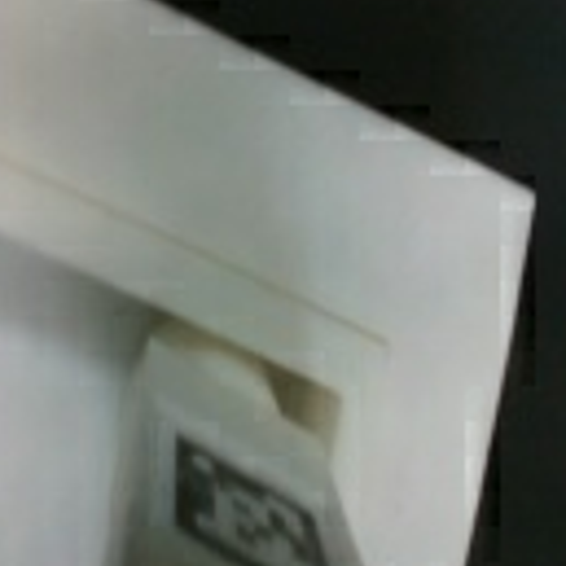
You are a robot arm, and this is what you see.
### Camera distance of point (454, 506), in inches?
around 4.8 inches

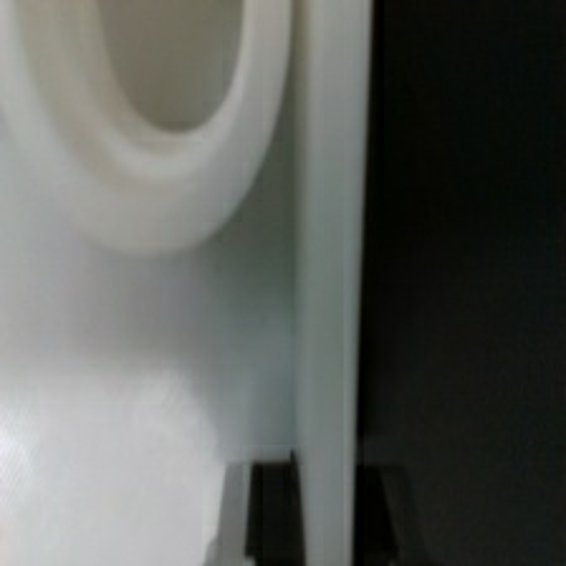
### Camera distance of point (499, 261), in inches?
around 4.0 inches

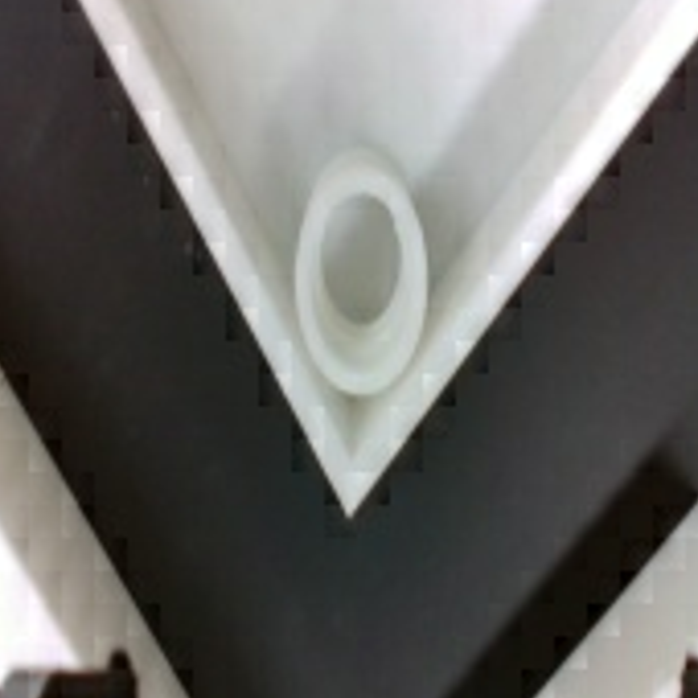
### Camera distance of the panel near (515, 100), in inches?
around 7.0 inches

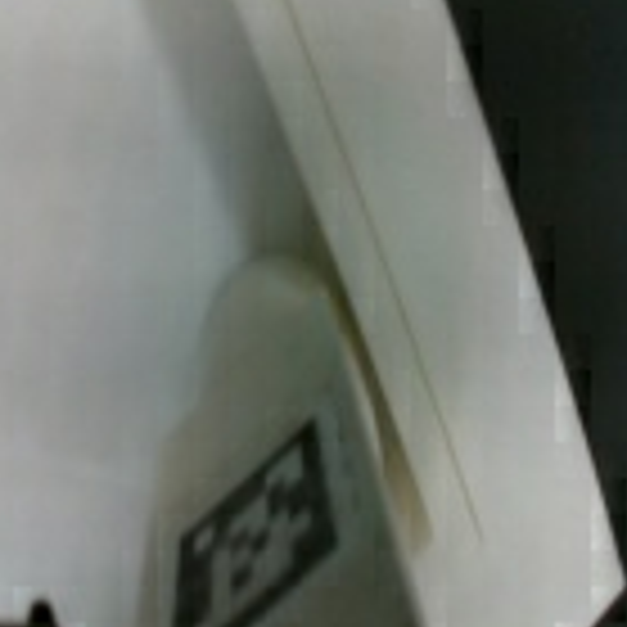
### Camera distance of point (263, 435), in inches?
around 3.8 inches

